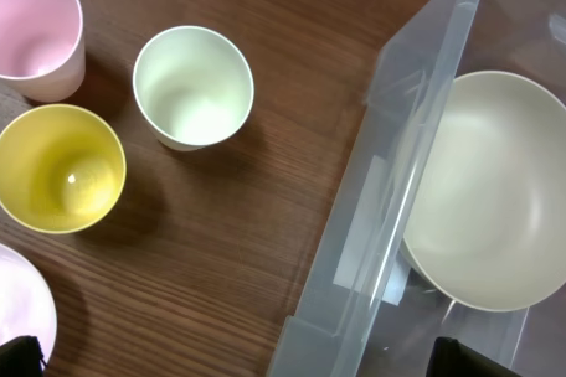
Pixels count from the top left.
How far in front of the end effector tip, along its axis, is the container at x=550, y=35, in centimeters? It's 28.3 cm.
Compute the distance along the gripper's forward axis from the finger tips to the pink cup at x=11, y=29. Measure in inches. 9.9 in in the pointing direction.
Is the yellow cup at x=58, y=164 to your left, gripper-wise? Yes
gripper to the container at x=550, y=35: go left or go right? My answer: right.
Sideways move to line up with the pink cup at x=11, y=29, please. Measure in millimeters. Just about 166 mm to the left.
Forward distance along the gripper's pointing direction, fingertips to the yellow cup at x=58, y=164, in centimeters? Approximately 22.4 cm.
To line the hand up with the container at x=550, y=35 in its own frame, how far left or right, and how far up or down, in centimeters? Move the gripper 25.3 cm to the right and 6.0 cm up.
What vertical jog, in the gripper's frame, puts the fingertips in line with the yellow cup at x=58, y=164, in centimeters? Shift 2.9 cm down.
